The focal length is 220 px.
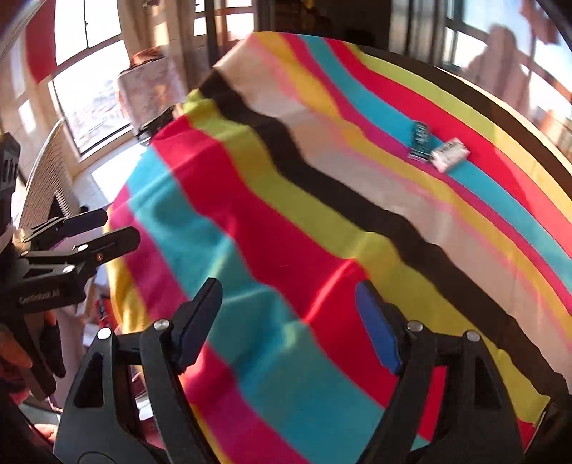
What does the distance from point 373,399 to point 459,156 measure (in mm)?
347

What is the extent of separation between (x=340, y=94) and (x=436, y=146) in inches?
7.53

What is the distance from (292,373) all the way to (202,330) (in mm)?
71

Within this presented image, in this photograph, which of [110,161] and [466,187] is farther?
[110,161]

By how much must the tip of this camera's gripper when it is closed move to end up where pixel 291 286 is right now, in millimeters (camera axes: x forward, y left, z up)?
(33, -3, -7)

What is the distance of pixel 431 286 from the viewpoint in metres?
0.16

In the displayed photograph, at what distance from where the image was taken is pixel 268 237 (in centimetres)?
19.4

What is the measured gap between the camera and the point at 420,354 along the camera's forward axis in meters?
0.05

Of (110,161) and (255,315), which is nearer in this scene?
(255,315)

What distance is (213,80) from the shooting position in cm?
26.3

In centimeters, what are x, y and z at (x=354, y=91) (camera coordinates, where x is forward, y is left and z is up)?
(34.2, -12.6, 25.6)

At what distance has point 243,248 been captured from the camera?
183 mm

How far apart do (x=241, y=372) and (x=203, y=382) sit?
27 millimetres

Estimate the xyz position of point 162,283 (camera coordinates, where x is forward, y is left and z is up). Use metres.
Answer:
(0.162, 0.106, -0.047)

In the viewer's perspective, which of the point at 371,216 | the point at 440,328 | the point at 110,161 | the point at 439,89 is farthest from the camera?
the point at 110,161

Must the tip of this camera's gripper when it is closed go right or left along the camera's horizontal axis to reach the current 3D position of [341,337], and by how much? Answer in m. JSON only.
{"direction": "right", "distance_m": 0.037}

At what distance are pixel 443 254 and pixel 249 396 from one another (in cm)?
20.5

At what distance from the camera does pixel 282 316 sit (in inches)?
5.66

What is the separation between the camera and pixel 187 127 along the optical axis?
9.93 inches

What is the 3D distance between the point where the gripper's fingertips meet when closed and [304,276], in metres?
0.04

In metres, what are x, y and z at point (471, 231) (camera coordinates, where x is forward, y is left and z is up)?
(0.193, -0.217, -0.004)

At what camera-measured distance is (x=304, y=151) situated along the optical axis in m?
0.27

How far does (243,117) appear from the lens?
0.27 meters

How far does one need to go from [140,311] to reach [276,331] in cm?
11.6

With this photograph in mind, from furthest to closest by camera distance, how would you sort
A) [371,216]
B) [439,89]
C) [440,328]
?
1. [439,89]
2. [371,216]
3. [440,328]

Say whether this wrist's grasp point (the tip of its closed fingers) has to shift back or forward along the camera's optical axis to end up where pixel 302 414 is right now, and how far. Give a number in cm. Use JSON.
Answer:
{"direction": "back", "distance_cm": 2.6}

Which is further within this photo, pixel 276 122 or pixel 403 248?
pixel 276 122
